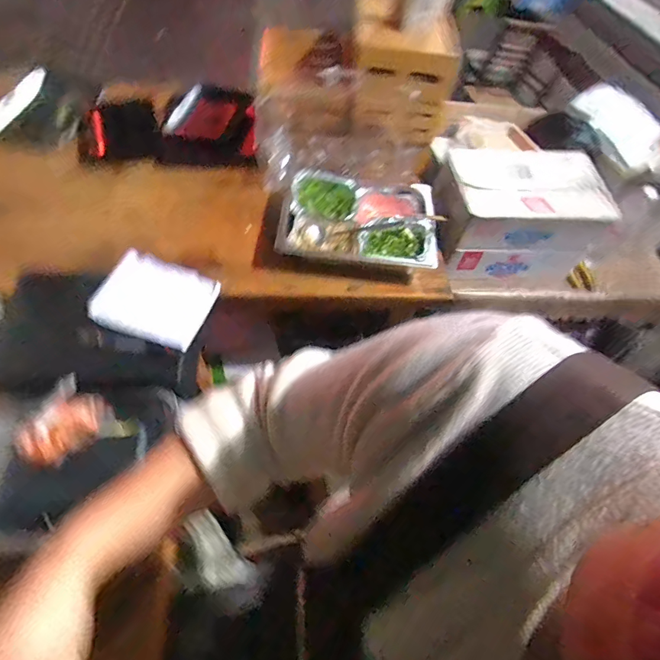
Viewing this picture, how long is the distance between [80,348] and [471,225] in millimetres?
770

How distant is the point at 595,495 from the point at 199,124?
112.2 cm

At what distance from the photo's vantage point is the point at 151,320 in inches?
26.19

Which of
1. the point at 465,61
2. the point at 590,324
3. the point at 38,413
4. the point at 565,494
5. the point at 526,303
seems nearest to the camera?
the point at 565,494

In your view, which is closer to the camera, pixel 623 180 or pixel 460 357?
pixel 460 357

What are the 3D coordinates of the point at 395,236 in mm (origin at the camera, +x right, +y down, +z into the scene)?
(138, -197, 882)

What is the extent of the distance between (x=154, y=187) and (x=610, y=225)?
1018 millimetres

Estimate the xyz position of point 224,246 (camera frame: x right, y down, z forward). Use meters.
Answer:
(-0.217, -0.172, 0.856)

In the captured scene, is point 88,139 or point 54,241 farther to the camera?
point 88,139

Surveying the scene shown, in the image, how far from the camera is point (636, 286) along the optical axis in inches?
42.67

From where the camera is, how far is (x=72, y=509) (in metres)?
0.610

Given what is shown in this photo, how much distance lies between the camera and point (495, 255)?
95.2 cm

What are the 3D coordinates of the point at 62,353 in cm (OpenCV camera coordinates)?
(-42.1, 3.7, 65.5)

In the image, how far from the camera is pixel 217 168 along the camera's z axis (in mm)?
995

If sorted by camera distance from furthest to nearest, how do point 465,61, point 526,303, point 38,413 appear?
point 465,61 → point 526,303 → point 38,413

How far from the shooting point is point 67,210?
0.928 m

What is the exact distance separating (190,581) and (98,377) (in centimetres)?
55.6

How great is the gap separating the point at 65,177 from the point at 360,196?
26.90 inches

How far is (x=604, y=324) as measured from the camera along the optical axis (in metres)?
1.151

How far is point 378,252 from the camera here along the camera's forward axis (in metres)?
0.893

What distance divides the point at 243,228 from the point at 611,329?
3.452 ft

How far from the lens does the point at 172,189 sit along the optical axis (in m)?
0.947

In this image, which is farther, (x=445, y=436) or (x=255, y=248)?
(x=255, y=248)
